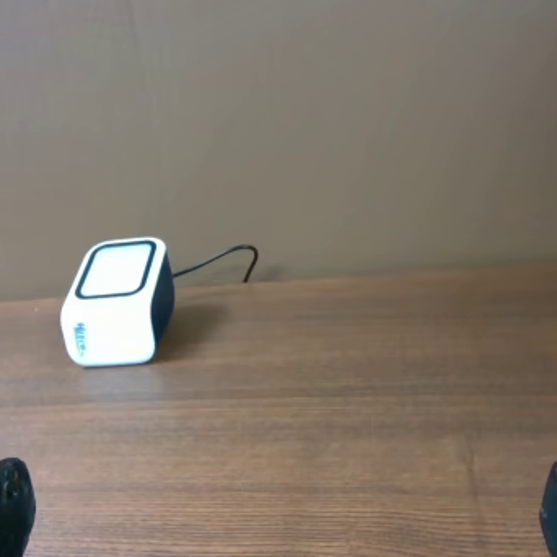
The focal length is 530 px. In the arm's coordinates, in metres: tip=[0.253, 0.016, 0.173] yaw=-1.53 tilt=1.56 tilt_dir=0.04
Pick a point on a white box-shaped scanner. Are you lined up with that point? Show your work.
White box-shaped scanner: pixel (118, 310)
Where the gripper would land if it went straight down: below the picture
Error right in the picture ≈ -0.175 m
Error up in the picture ≈ 0.361 m
Picture right, in the arm's axes = (cos(yaw), sin(yaw)) = (cos(-1.53), sin(-1.53)) = (0.041, -0.999)
Picture up, in the arm's axes = (-sin(yaw), cos(yaw)) = (0.999, 0.041)
Move = error right × picture right + error up × picture up = -0.175 × (0.041, -0.999) + 0.361 × (0.999, 0.041) = (0.353, 0.190) m
New position = tip + move = (0.253, 0.016) + (0.353, 0.190) = (0.606, 0.206) m
Distance to move = √(0.353² + 0.190²) = 0.401 m
Lined up (within 0.02 m)? 0.401 ≥ 0.02, so no
